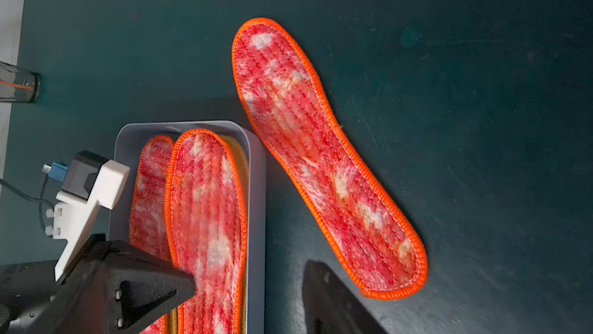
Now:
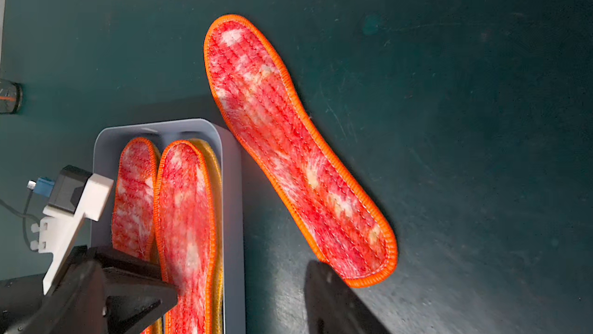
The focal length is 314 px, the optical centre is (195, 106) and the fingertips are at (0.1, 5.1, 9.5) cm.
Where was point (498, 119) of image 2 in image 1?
[542, 141]
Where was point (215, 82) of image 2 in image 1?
[242, 84]
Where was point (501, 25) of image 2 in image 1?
[549, 46]
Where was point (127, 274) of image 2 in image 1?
[143, 260]
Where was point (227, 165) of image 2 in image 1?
[253, 165]
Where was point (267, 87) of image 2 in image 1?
[297, 93]
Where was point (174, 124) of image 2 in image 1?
[200, 123]
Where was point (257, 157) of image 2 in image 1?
[284, 163]
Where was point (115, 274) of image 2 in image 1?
[131, 259]
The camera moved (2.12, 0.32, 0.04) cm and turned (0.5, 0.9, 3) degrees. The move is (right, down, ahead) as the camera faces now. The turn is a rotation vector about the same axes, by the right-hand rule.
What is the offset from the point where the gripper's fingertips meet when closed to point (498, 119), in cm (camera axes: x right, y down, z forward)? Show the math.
In image 1: (542, 141)
Lens distortion: small
With the camera's turn undone = (542, 141) rotated by (-0.5, -0.9, -3) degrees = (533, 125)
Disparity in x = 533 − 498 = 35 px
Pixels from centre = 533 − 195 = 338 px
Depth = (focal length × move right − pixels from centre × move ahead) / disparity = (314 × 2.12 − 338 × 0.04) / 35 = (665.68 − 13.52) / 35 = 652.16 / 35 = 18.6 cm
Right of the camera = (x − centre x) × depth / focal length = (498 − 195) × 18.6 / 314 = 17.9 cm
Down from the camera = (y − centre y) × depth / focal length = (119 − 106) × 18.6 / 314 = 0.8 cm
From the fingertips = (right, down, depth) − fingertips = (17.9, 0.8, 18.6) − (0.1, 5.1, 9.5) = (17.8, -4.3, 9.1) cm
Between the fingers? no
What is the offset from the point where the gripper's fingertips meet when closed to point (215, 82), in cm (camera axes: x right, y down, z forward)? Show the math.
In image 1: (242, 84)
Lens distortion: small
With the camera's turn undone = (242, 84) rotated by (-0.5, -0.9, -3) degrees = (236, 85)
Disparity in x = 236 − 215 = 21 px
Pixels from centre = 236 − 195 = 41 px
Depth = (focal length × move right − pixels from centre × move ahead) / disparity = (314 × 2.12 − 41 × 0.04) / 21 = (665.68 − 1.64) / 21 = 664.04 / 21 = 31.6 cm
Right of the camera ≈ 2.0 cm
Down from the camera ≈ -2.2 cm
From the fingertips = (right, down, depth) − fingertips = (2.0, -2.2, 31.6) − (0.1, 5.1, 9.5) = (1.9, -7.3, 22.1) cm
Between the fingers? no
